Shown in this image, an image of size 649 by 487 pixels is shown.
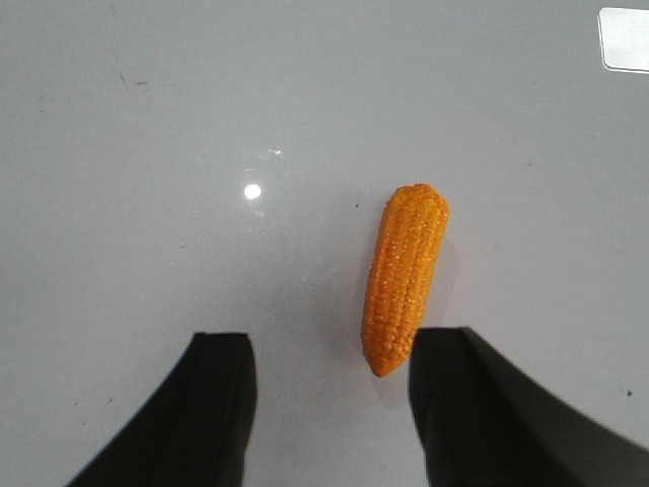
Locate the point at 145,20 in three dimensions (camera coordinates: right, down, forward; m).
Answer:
(-0.174, -0.209, 0.500)

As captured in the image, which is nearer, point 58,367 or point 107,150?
point 58,367

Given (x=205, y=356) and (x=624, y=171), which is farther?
(x=624, y=171)

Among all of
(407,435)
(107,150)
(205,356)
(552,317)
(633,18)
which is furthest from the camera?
(633,18)

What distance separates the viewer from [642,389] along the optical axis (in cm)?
32.7

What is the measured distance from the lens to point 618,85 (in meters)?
0.435

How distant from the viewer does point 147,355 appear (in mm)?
353

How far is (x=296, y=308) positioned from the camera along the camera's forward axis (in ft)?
1.189

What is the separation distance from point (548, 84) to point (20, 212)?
0.456 meters

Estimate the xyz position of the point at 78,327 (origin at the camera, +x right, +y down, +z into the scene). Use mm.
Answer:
(-176, 69, 365)

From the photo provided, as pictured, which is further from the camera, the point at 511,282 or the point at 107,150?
the point at 107,150

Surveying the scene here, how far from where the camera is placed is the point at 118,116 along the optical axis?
1.472 ft

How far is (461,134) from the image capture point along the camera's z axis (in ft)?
1.381

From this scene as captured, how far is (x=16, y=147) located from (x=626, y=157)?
510mm

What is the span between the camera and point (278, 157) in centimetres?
42.0

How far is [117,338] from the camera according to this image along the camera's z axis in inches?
14.15

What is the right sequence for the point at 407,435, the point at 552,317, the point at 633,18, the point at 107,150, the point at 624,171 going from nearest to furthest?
the point at 407,435 < the point at 552,317 < the point at 624,171 < the point at 107,150 < the point at 633,18

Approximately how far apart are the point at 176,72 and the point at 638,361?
0.438 m

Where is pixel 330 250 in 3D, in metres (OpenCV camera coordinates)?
(0.007, 0.014, 0.381)

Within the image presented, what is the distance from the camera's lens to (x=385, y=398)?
33.2 centimetres

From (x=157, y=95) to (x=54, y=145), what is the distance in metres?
0.098

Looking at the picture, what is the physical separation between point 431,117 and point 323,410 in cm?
25.6

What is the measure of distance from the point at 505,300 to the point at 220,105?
11.40 inches
